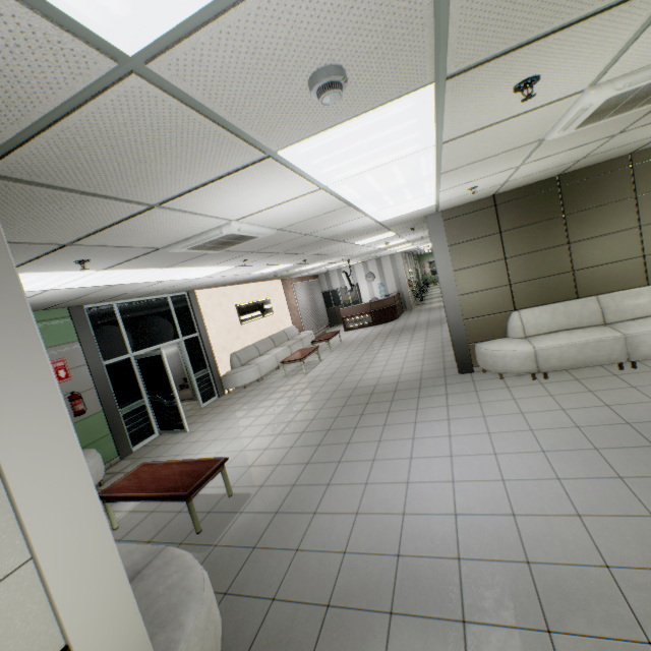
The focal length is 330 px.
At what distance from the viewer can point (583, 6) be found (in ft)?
4.51

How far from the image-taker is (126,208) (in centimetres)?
227

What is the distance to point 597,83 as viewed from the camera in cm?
221

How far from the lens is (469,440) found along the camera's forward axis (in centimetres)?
429

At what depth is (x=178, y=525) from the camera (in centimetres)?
408

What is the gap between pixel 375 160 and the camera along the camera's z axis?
258cm

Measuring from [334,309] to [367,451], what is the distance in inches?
590

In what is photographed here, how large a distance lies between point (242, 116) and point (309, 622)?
338 cm

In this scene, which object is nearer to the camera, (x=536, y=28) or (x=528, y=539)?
(x=536, y=28)

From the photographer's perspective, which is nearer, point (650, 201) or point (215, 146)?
point (215, 146)

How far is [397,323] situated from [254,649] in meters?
13.3

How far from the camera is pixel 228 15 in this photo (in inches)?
39.3

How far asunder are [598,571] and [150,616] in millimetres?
3087

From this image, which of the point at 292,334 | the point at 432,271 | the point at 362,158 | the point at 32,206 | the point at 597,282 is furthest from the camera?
the point at 432,271

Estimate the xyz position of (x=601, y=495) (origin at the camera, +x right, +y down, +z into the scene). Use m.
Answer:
(2.49, 1.53, 2.93)

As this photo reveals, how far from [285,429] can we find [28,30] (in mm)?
5993

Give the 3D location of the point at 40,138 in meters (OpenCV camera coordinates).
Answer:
(-1.17, -0.77, 1.33)

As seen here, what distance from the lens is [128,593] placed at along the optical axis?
1.67 metres

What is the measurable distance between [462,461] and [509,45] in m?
3.87

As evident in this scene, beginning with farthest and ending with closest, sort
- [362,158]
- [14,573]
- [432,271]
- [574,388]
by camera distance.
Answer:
[432,271], [574,388], [362,158], [14,573]

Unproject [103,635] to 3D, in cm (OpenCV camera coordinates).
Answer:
(-105, 146, 154)

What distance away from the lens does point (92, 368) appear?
6.61m

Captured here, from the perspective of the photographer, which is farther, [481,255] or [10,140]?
[481,255]
